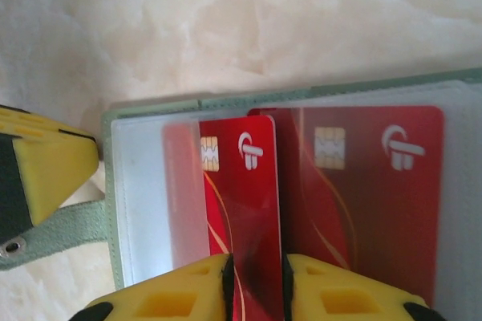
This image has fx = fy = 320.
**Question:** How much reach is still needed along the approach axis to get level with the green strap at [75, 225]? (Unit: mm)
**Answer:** Looks like 53 millimeters.

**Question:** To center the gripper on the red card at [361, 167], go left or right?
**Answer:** Right, judging by the image.

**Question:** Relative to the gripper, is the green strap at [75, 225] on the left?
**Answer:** yes

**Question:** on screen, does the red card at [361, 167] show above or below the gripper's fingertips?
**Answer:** In the photo, the red card at [361, 167] is above the gripper's fingertips.

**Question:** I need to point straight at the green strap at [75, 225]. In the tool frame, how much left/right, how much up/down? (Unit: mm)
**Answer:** It's 89 millimeters to the left and 27 millimeters down.

